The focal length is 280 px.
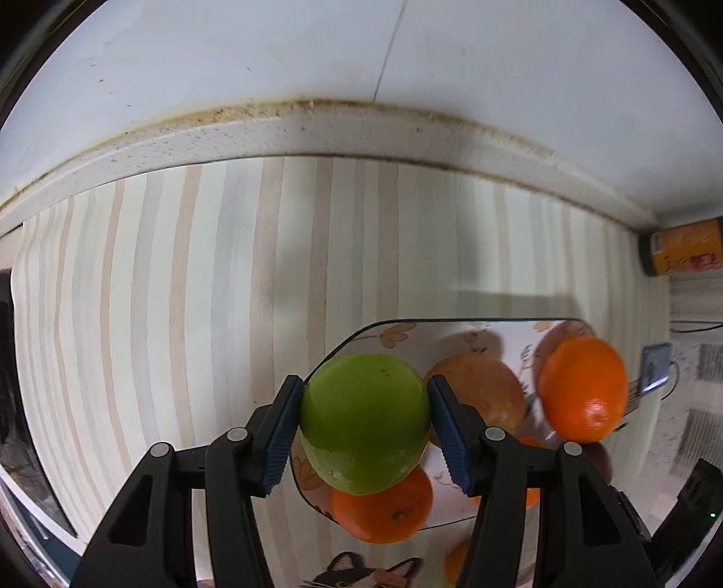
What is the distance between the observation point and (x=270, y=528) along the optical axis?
0.163 metres

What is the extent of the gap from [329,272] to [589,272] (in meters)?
0.256

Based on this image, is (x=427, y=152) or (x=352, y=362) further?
(x=427, y=152)

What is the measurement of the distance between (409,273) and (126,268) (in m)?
0.213

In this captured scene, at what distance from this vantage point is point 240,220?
0.167 metres

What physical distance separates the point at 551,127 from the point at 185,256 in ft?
0.891

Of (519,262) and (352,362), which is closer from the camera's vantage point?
(352,362)

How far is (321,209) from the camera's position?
17.6 centimetres

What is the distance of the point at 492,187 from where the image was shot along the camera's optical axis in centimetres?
19.6

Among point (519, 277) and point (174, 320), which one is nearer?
point (174, 320)

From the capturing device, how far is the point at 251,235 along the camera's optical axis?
0.553 ft

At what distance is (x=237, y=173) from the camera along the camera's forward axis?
0.167 metres

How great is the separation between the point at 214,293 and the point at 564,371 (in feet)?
0.784

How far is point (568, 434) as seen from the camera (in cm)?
14.0

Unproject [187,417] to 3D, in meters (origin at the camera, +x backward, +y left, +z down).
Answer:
(-0.158, 0.126, 0.078)

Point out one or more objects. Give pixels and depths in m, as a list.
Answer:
- green apple [365,423]: 0.090 m
- striped kitchen counter [190,289]: 0.161 m

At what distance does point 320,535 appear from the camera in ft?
0.553

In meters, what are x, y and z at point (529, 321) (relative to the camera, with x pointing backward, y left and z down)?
(-0.168, -0.115, 0.010)
